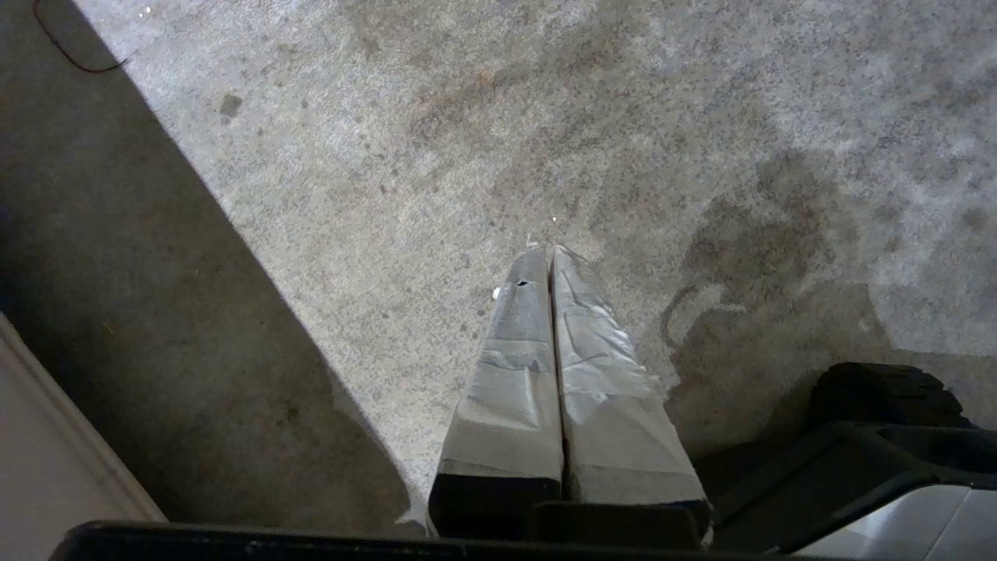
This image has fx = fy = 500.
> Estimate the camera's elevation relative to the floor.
51.2 cm
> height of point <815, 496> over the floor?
22.1 cm
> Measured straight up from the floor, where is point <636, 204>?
0.0 cm
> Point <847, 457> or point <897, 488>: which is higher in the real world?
point <897, 488>
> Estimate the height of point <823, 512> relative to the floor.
23.5 cm
